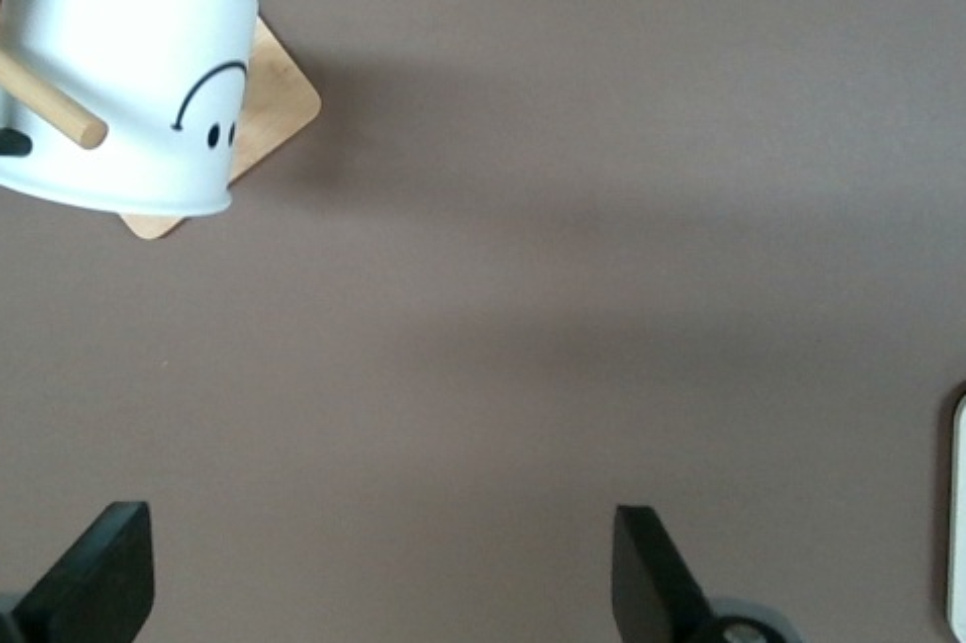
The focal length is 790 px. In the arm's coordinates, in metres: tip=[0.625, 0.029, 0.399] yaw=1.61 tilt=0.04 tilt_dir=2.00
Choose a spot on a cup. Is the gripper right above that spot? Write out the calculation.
Cup: at (140, 31)
Where the gripper would land: (399, 297)
Error right in the picture ≈ -0.078 m
Error up in the picture ≈ 0.128 m
Picture right, in the arm's axes = (cos(yaw), sin(yaw)) = (cos(1.61), sin(1.61)) = (-0.039, 0.999)
Picture up, in the arm's axes = (-sin(yaw), cos(yaw)) = (-0.999, -0.039)
Move = error right × picture right + error up × picture up = -0.078 × (-0.039, 0.999) + 0.128 × (-0.999, -0.039) = (-0.125, -0.083) m
Target = tip + move = (0.625, 0.029) + (-0.125, -0.083) = (0.500, -0.054) m
Length of the move = √((-0.125)² + (-0.083)²) = 0.150 m
Lined up (within 0.02 m)? 0.150 ≥ 0.02, so no
